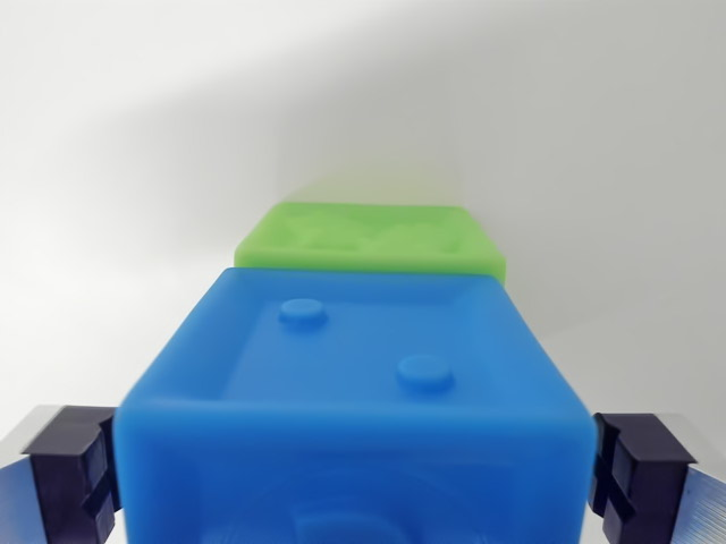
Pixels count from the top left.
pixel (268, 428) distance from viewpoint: 67 millimetres
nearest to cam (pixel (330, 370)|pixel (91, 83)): pixel (330, 370)
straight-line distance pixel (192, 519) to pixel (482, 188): 119 millimetres
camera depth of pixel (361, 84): 154 millimetres
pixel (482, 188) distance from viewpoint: 162 millimetres
